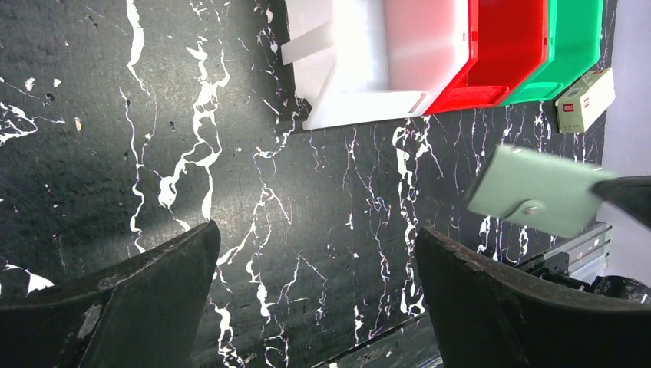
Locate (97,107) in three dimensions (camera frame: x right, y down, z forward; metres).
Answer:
(-0.132, -0.048, 0.196)

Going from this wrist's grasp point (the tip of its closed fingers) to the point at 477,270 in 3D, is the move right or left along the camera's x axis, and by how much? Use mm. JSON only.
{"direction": "right", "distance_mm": 45}

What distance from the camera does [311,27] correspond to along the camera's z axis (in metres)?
0.230

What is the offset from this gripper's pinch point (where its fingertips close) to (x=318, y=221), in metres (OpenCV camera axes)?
(0.001, 0.012, 0.142)

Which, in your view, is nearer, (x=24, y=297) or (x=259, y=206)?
(x=24, y=297)

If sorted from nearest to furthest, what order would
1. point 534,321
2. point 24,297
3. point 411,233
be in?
point 534,321, point 24,297, point 411,233

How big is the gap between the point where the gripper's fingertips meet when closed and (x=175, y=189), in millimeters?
123

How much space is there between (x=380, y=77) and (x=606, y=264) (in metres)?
0.720

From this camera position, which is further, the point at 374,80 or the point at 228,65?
the point at 374,80

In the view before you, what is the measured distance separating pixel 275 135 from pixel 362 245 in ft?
0.457

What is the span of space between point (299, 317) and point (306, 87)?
0.639ft

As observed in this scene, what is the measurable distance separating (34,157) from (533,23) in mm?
405

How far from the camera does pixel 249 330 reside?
0.269 meters

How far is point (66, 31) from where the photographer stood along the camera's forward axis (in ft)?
0.603

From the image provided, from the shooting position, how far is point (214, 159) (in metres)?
0.237

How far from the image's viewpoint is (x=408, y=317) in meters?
0.374

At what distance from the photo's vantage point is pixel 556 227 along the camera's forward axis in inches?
12.67

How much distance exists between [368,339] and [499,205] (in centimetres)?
19.1

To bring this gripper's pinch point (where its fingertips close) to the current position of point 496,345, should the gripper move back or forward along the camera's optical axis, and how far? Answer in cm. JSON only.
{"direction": "back", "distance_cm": 7.0}

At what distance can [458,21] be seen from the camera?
244 mm

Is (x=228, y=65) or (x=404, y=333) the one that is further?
(x=404, y=333)

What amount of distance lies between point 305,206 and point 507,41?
262mm

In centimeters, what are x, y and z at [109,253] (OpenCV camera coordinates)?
(-13.3, 4.2, 20.9)

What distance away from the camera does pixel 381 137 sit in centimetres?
31.9

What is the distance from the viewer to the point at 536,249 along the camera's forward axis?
521 millimetres

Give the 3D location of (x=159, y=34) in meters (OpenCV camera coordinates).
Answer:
(-0.101, -0.097, 0.208)

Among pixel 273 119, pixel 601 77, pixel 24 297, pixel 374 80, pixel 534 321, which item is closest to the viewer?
pixel 534 321
